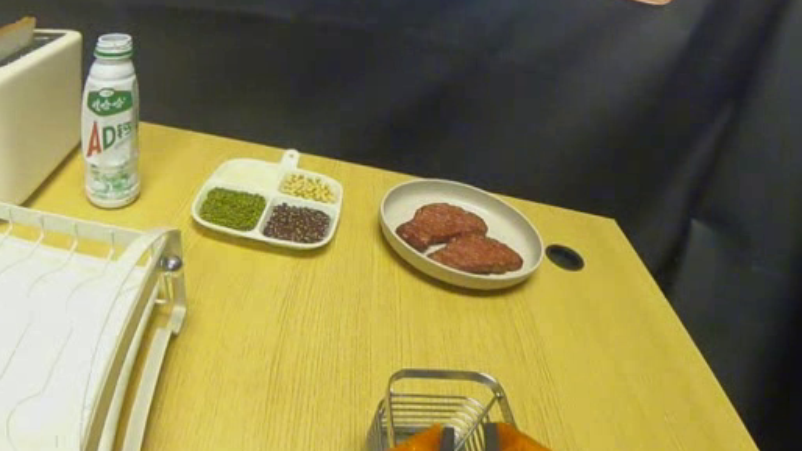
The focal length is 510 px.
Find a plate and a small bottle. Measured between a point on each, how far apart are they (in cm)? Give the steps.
Plate: at (509, 228), depth ≈ 65.8 cm
Small bottle: at (108, 142), depth ≈ 38.7 cm
Gap in the image plane ≈ 40.2 cm
Depth gap = 65.8 − 38.7 = 27.1 cm
Total distance = √(gap in the image plane² + depth gap²) = √(40.2² + 27.1²) = 48.5 cm
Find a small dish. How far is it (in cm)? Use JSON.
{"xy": [259, 177], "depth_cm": 57.0}
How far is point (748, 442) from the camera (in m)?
0.430
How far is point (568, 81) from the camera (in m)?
0.870
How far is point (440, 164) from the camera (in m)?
0.909
